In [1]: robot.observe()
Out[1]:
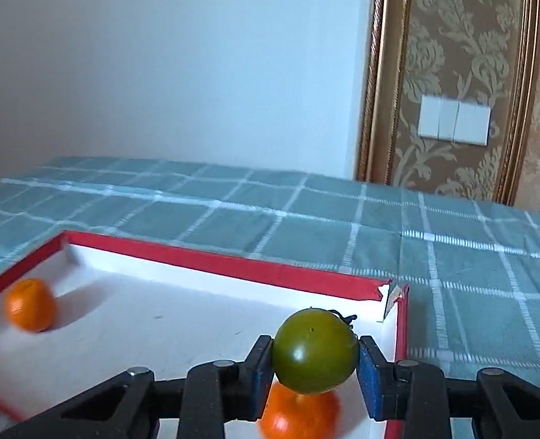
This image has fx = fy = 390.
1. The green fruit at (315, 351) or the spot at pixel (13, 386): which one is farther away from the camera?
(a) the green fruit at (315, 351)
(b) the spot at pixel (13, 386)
(b) the spot at pixel (13, 386)
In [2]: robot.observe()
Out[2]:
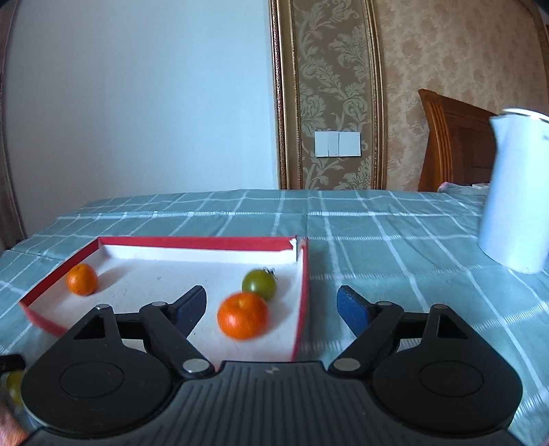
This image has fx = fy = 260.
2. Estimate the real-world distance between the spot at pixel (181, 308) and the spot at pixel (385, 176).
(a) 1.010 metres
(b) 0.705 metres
(a) 1.010 metres
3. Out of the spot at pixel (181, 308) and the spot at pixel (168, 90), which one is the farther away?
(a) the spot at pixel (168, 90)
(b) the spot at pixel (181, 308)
(a) the spot at pixel (168, 90)
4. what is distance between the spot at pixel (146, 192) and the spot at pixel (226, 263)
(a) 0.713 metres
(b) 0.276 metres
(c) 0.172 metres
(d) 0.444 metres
(a) 0.713 metres
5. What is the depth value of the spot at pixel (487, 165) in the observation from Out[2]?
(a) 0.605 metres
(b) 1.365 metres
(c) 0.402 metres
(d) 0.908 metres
(d) 0.908 metres
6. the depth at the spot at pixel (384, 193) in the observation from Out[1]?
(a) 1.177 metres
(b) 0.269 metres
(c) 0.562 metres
(c) 0.562 metres
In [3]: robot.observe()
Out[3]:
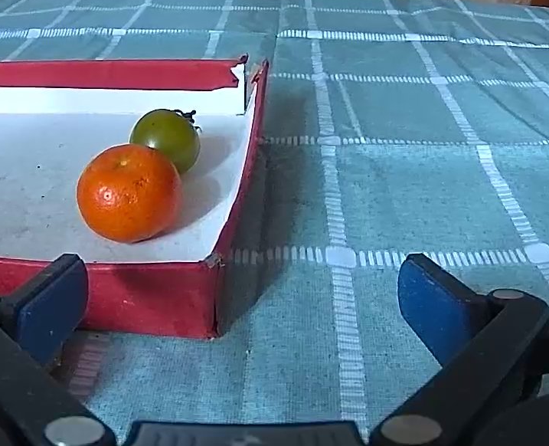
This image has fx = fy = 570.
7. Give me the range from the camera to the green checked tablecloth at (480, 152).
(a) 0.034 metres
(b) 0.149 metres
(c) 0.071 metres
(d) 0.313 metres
(d) 0.313 metres
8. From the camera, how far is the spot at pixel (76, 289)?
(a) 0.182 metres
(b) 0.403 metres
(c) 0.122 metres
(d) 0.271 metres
(c) 0.122 metres
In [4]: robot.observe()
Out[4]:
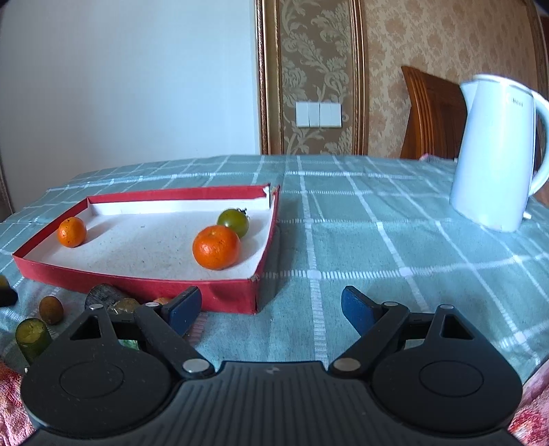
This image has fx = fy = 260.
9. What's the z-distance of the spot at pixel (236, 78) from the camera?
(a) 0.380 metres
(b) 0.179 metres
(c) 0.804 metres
(c) 0.804 metres
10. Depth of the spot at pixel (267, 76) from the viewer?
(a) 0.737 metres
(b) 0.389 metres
(a) 0.737 metres
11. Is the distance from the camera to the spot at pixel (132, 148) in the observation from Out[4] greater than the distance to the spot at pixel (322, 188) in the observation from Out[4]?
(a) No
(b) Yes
(b) Yes
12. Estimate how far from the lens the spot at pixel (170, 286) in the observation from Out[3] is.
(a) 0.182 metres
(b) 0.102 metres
(a) 0.182 metres
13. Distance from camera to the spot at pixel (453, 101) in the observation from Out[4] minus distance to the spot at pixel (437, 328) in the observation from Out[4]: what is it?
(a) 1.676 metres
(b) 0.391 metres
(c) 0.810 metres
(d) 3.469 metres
(c) 0.810 metres
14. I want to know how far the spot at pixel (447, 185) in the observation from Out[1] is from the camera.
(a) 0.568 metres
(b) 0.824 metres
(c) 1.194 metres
(b) 0.824 metres
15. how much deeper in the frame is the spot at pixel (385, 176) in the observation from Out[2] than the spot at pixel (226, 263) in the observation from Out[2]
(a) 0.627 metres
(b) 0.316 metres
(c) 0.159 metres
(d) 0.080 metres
(a) 0.627 metres
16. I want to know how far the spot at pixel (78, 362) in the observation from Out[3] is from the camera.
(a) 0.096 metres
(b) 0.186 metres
(b) 0.186 metres
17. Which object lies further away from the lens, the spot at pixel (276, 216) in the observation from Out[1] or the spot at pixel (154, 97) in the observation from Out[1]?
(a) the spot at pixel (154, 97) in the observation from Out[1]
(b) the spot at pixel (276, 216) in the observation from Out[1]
(a) the spot at pixel (154, 97) in the observation from Out[1]
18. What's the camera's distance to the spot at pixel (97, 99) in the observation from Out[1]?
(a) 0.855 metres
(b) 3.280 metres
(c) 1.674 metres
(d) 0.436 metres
(a) 0.855 metres
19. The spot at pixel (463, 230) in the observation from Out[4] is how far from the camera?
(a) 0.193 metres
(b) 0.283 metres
(b) 0.283 metres
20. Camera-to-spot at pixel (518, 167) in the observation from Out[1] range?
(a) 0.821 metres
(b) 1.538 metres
(a) 0.821 metres
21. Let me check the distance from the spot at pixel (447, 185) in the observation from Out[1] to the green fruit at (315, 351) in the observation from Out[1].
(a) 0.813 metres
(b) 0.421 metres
(a) 0.813 metres
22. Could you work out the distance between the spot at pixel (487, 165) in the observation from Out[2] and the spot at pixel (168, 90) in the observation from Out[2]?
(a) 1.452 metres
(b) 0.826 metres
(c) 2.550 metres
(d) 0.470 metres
(a) 1.452 metres
